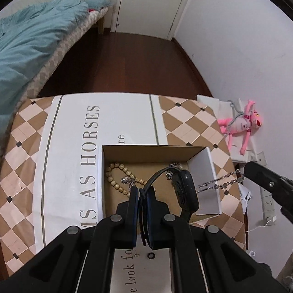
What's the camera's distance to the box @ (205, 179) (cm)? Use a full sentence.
Looking through the camera, the box @ (205, 179) is about 22.9cm away.

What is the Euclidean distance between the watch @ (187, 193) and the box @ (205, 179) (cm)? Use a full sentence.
Going straight from the watch @ (187, 193) to the box @ (205, 179) covers 14.6cm.

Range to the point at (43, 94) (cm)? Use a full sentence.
The camera is separated from the point at (43, 94) by 79.4cm.

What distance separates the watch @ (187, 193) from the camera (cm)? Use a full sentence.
The range from the camera to the watch @ (187, 193) is 10.4cm.

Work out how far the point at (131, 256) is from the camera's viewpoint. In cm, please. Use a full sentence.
In this image, the depth of the point at (131, 256) is roughly 18.3cm.

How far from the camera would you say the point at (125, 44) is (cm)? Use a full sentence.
The point at (125, 44) appears at a camera distance of 136.0cm.

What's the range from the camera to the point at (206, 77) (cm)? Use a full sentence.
Measured from the camera, the point at (206, 77) is 114.2cm away.

